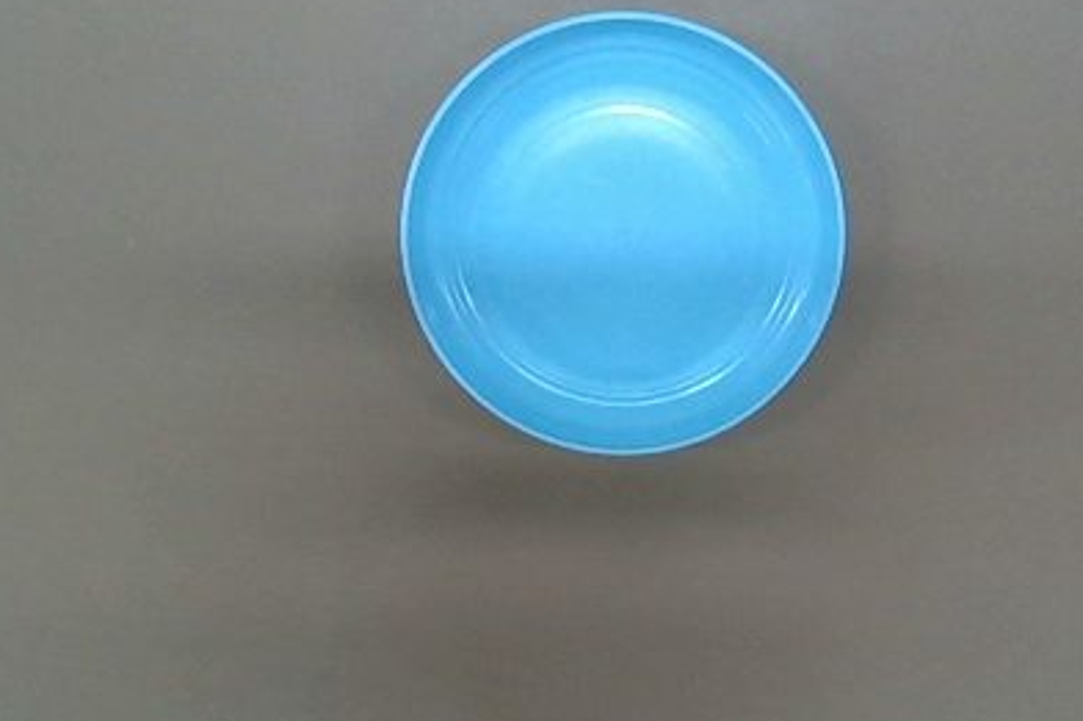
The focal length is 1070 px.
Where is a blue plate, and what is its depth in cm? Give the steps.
Pixel: (625, 203)
Opposite edges: (467, 76), (780, 389)
Apparent size = sqrt((780 - 467)^2 + (389 - 76)^2) = 443 px
Real size: about 19.8 cm
Distance from the camera = focal length * real size / apparent size = 1070 * 19.8 / 443 = 47.8 cm
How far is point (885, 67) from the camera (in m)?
0.476
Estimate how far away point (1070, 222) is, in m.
0.497
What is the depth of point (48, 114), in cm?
48.1
